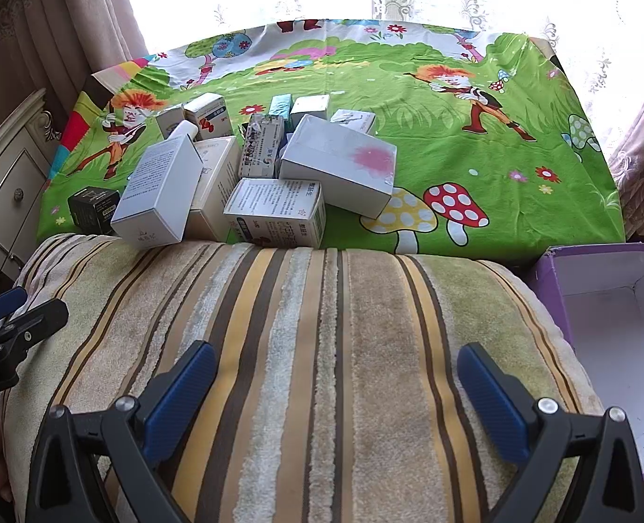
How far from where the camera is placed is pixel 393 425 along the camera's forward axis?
8.3 cm

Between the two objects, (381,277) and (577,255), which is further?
(577,255)

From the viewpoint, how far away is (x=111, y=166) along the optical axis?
1.171 feet

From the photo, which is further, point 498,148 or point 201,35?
point 201,35

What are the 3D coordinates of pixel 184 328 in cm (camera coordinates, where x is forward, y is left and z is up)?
(12.1, 6.4, -3.1)

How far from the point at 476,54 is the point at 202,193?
2.036ft

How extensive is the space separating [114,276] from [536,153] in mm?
449

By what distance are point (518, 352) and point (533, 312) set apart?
0.150 feet

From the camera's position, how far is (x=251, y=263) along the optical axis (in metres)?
0.16

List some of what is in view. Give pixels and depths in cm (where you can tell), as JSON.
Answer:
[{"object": "counter", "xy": [497, 154], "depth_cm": 27.3}, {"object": "striped towel", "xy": [324, 343], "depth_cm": 11.1}, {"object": "open purple box", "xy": [633, 338]}]

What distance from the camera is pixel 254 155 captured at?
9.93 inches

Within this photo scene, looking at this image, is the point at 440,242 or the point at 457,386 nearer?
the point at 457,386

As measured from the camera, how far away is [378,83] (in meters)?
0.39

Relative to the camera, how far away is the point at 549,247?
0.19 metres

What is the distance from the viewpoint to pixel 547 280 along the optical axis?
0.616ft

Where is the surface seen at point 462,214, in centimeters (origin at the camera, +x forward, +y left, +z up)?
(23.1, -12.3, 4.1)

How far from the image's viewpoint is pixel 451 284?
144 millimetres
